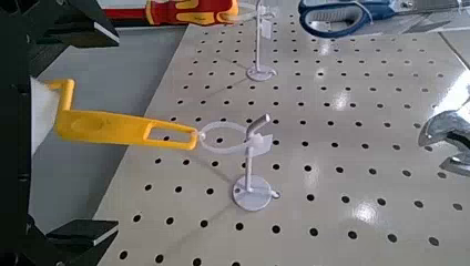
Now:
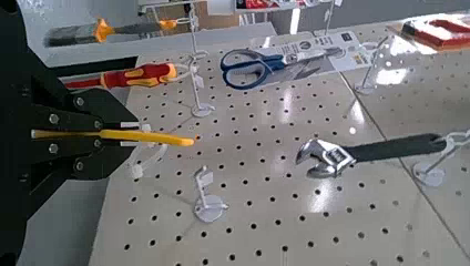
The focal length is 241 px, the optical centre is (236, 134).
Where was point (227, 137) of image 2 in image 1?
[289, 109]
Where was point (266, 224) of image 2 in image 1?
[334, 233]
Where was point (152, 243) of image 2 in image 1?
[169, 221]
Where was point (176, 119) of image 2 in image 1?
[227, 78]
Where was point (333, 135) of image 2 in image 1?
hidden
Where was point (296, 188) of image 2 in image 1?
[382, 191]
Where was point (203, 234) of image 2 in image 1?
[238, 226]
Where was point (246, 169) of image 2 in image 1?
[311, 151]
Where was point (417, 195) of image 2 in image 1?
out of view
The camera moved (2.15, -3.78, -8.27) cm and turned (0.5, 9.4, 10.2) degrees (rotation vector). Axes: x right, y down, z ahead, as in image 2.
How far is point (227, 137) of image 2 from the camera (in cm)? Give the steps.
Match in image 1: (289, 109)
Lens distortion: small
Without the rotation = (289, 109) rotated by (-0.5, -9.4, -10.2) degrees = (244, 106)
Shift in y = 106 - 137 = -31 px
Pixels from centre = 106 - 134 = -28 px
Depth = (focal length * move down - pixels from centre * move ahead) / shift = (241 * (-3.78) - (-28) * (-8.27)) / (-31) = (-910.98 - 231.56) / (-31) = -1142.54 / (-31) = 36.9 cm
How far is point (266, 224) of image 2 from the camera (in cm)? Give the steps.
Match in image 1: (334, 233)
Lens distortion: small
Without the rotation = (334, 233) rotated by (-0.5, -9.4, -10.2) degrees = (306, 215)
Shift in x = 306 - 266 = 40 px
Pixels from centre = 306 - 236 = 70 px
Depth = (focal length * move right - pixels from centre * move ahead) / shift = (241 * 2.15 - 70 * (-8.27)) / 40 = (518.15 - (-578.9)) / 40 = 1097.05 / 40 = 27.4 cm
